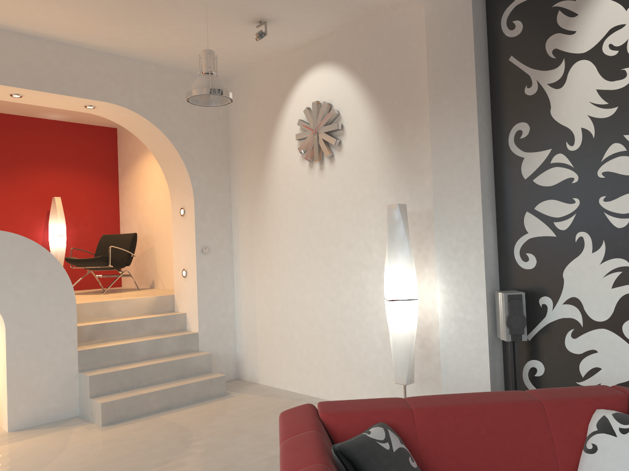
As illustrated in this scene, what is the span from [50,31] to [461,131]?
371 centimetres

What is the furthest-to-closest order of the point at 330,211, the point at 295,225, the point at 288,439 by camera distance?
the point at 295,225
the point at 330,211
the point at 288,439

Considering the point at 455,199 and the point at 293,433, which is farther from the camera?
the point at 455,199

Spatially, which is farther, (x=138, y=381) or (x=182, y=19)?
(x=138, y=381)

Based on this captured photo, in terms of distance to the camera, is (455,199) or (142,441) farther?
(142,441)

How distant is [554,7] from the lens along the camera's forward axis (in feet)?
12.1

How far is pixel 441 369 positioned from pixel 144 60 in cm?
424

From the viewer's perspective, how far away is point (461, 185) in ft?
13.0

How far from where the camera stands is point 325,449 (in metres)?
2.07

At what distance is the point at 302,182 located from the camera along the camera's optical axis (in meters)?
5.49

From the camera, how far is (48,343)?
491cm

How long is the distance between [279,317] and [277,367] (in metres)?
0.53

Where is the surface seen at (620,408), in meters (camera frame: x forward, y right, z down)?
(2.45, 1.38, 0.78)

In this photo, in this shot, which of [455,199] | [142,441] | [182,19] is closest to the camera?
[455,199]

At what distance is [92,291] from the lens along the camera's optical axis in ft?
25.4

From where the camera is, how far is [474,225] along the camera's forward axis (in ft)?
12.8

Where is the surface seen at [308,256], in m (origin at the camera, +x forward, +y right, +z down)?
(5.44, -0.06, 0.21)

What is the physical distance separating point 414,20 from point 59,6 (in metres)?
2.88

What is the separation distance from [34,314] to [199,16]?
3.00 metres

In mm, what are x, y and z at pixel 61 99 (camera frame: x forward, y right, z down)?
(5246, -2434, -1310)

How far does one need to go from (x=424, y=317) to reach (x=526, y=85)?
192cm

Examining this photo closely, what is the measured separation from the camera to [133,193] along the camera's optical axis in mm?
8185

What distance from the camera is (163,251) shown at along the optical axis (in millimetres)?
7555
